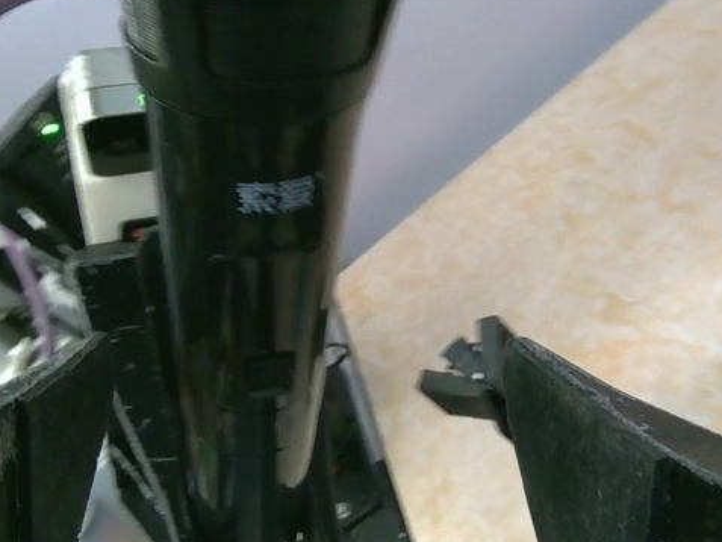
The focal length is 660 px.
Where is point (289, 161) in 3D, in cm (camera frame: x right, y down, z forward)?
(-1.1, -1.7, 10.4)

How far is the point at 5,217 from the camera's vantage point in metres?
0.273

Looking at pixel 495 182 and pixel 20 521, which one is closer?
pixel 20 521

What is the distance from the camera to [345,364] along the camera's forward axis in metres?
0.736

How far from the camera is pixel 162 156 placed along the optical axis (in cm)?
10.7

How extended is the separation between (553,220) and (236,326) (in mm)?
585

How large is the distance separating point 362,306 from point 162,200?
26.79 inches

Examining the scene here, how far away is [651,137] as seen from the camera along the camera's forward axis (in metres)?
0.649

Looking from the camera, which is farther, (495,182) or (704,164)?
(495,182)

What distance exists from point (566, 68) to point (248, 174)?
82.8cm

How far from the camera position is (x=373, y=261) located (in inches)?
32.82

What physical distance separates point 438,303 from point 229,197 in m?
0.608

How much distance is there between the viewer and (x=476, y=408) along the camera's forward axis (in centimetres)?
29.6

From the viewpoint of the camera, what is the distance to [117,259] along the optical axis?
198 millimetres

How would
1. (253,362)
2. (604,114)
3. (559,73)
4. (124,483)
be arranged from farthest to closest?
(559,73) > (604,114) > (124,483) > (253,362)

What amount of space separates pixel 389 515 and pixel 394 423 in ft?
0.308

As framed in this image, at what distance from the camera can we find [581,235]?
0.630 m

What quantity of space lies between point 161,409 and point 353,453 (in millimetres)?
463

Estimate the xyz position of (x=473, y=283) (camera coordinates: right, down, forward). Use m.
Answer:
(0.115, 0.013, 0.686)

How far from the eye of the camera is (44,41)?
0.694m

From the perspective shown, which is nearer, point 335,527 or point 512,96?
point 335,527

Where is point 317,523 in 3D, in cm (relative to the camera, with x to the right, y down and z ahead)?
(-1.3, 7.6, 19.8)

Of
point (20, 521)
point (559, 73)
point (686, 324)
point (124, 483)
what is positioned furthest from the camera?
point (559, 73)
